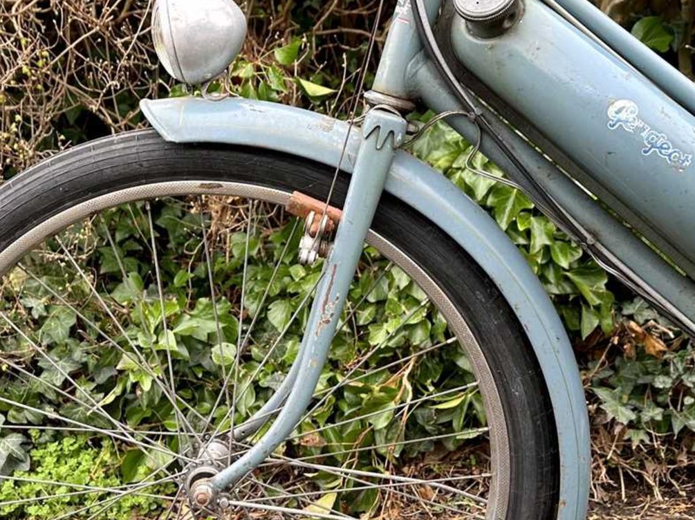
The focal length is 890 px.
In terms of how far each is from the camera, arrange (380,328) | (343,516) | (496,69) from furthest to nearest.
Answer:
(380,328) → (343,516) → (496,69)

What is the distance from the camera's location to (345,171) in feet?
4.70

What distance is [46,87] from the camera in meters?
2.61

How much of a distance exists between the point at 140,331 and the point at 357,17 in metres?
1.16

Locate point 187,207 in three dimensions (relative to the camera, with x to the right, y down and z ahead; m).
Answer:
(-0.49, -0.16, 2.69)

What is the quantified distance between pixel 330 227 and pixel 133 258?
4.76 ft

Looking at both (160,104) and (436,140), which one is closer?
(160,104)

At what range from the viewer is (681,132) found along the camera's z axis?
133 cm

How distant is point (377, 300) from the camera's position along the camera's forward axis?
2474mm

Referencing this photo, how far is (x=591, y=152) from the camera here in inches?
53.0

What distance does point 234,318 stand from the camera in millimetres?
2608

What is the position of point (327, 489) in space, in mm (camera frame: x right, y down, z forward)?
(-58, 655, 2489)

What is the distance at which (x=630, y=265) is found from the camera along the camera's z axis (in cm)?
146

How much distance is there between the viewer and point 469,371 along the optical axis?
2.63 metres

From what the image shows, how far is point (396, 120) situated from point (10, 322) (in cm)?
93

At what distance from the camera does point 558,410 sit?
4.71 ft

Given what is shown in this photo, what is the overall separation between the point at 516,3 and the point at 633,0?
1.55 metres

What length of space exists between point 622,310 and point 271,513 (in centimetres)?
116

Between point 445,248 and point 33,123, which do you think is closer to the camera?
point 445,248

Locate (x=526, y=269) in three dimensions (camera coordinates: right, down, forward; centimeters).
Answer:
(29, 2, 146)

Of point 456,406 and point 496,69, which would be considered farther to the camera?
point 456,406

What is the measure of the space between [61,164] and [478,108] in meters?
0.67

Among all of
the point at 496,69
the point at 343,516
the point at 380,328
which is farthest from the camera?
the point at 380,328
